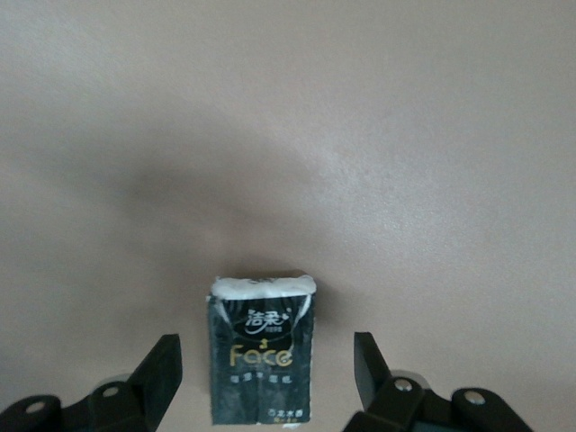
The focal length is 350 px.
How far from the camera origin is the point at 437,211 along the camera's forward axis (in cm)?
19.2

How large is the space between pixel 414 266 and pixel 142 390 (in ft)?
0.482

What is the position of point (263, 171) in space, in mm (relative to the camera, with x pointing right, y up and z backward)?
(-14, 25, -188)

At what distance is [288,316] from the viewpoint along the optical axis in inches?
6.70

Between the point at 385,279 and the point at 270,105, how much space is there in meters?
0.115

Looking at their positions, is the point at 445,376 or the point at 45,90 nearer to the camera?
the point at 45,90

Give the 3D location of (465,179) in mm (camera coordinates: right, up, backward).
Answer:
(97, 21, -191)

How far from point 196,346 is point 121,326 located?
43 millimetres

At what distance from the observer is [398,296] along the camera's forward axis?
0.197m

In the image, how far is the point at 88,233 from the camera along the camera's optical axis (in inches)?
7.47

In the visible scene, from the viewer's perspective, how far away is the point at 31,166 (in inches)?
7.30

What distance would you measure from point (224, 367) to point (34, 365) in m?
0.116

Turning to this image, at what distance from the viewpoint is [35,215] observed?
0.617 ft

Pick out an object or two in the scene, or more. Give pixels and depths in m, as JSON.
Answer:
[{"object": "black shiny packet", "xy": [262, 342], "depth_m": 0.171}]

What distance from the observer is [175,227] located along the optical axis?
191 mm

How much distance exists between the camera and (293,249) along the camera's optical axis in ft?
0.634
